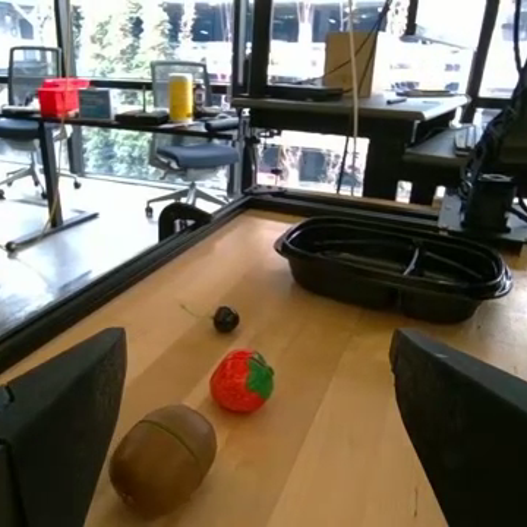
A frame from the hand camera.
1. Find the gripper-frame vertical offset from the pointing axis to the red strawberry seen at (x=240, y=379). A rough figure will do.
0.13 m down
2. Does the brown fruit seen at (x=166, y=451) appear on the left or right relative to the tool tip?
left
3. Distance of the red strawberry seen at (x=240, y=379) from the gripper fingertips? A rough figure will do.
0.23 m
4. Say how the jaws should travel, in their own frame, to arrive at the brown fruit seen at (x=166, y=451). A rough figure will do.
0.04 m left; 0.13 m down; 0.11 m forward
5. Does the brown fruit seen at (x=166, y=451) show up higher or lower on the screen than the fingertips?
lower
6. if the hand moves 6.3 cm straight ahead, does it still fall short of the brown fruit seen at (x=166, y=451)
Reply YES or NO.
YES
